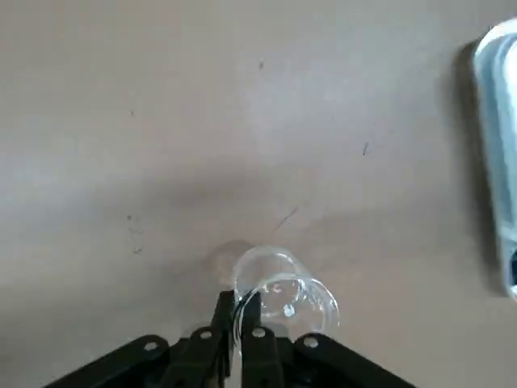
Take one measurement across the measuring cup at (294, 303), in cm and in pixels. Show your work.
Real size ≈ 9.5 cm
Edges: (240, 260), (331, 332)
Size in the image = sqrt((331 - 240)^2 + (332 - 260)^2) = 116 px
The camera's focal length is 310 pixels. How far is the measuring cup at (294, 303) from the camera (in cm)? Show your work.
Depth = focal length * real size / size in the image = 310 * 9.5 / 116 = 25.4 cm
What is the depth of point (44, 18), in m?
0.23
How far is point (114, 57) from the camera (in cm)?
23.2
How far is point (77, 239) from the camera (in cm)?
25.4
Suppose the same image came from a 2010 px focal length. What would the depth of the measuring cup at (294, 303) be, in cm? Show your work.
Depth = focal length * real size / size in the image = 2010 * 9.5 / 116 = 164.6 cm
